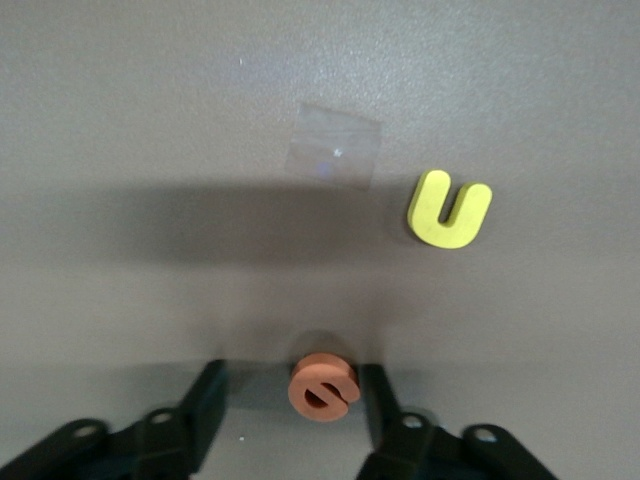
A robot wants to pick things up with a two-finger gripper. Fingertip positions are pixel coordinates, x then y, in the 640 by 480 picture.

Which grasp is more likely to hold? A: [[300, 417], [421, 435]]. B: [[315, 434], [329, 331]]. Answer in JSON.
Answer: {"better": "B", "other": "slips"}

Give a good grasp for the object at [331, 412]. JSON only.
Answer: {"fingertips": [[263, 379], [389, 388]]}

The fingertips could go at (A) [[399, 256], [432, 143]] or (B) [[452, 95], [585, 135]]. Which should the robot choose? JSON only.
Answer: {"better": "A", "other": "misses"}

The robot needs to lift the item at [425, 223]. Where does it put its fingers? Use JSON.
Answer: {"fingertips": [[380, 187], [504, 231]]}

